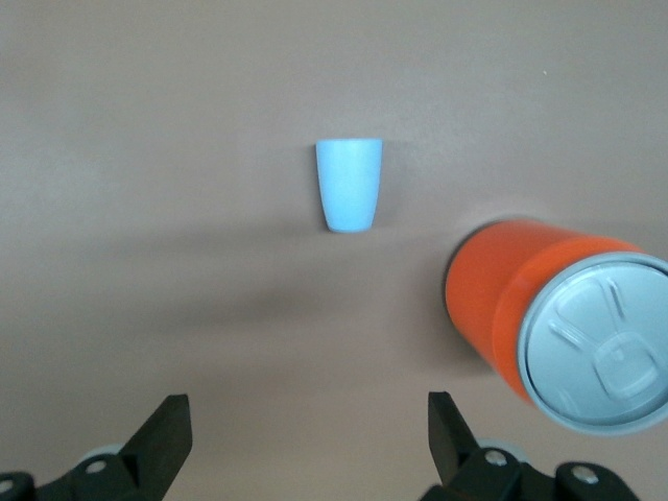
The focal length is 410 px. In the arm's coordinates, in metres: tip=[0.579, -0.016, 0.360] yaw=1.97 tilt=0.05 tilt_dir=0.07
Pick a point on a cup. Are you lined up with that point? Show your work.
Cup: pixel (349, 162)
Where the gripper would land: (330, 250)
Offset right in the picture ≈ 0.024 m
Offset up in the picture ≈ 0.110 m
Picture right, in the arm's axes = (cos(yaw), sin(yaw)) = (cos(1.97), sin(1.97)) = (-0.389, 0.921)
Picture up, in the arm's axes = (-sin(yaw), cos(yaw)) = (-0.921, -0.389)
Move = offset right × picture right + offset up × picture up = 0.024 × (-0.389, 0.921) + 0.110 × (-0.921, -0.389) = (-0.111, -0.021) m
New position = tip + move = (0.579, -0.016) + (-0.111, -0.021) = (0.468, -0.037) m
Distance to move = √((-0.111)² + (-0.021)²) = 0.113 m
Lined up (within 0.02 m)? 0.113 ≥ 0.02, so no
